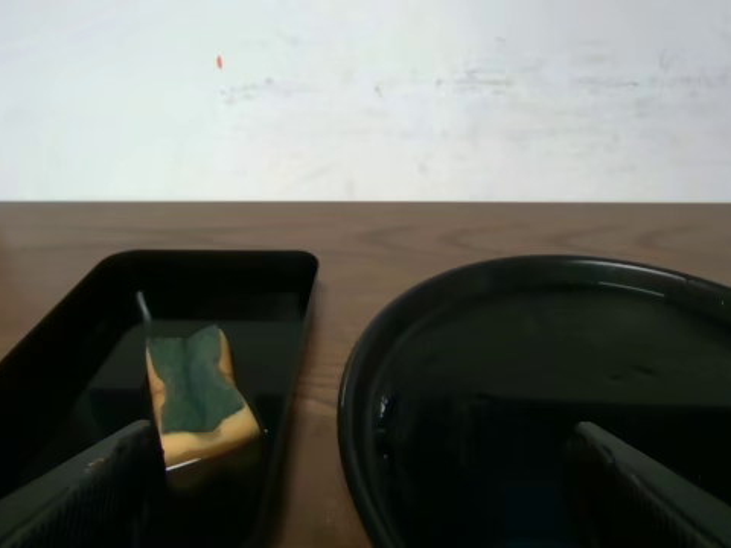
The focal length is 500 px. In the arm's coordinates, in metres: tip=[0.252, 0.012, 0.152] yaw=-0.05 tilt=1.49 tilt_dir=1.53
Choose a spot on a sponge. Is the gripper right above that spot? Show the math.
Sponge: at (197, 387)
Spot straight below the gripper: below the picture
Gap right in the picture ~ -0.101 m
Gap up in the picture ~ 0.156 m
Picture right, in the arm's axes = (cos(yaw), sin(yaw)) = (cos(-0.05), sin(-0.05)) = (0.999, -0.050)
Picture up, in the arm's axes = (-sin(yaw), cos(yaw)) = (0.050, 0.999)
Move = gap right * picture right + gap up * picture up = -0.101 * (0.999, -0.050) + 0.156 * (0.050, 0.999) = (-0.093, 0.161) m
Target = tip + move = (0.252, 0.012) + (-0.093, 0.161) = (0.159, 0.173) m
Length of the move = sqrt((-0.093)**2 + 0.161**2) = 0.186 m
Lined up (within 0.02 m)? 0.186 >= 0.02, so no
